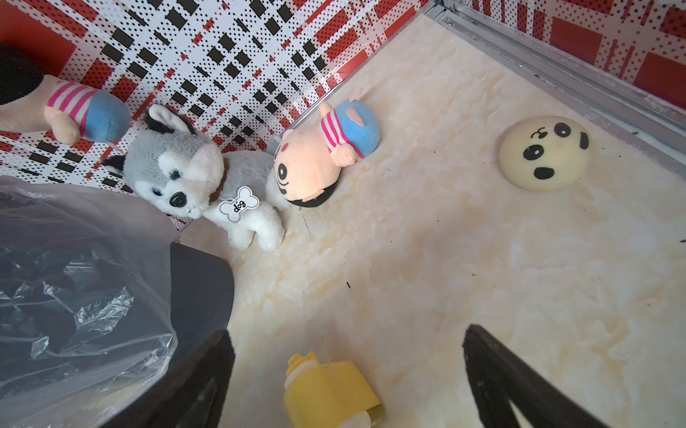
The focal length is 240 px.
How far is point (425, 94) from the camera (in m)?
0.37
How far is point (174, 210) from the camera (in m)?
0.32
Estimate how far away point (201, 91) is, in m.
0.48
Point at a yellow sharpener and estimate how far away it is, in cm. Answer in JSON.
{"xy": [331, 389], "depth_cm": 21.4}
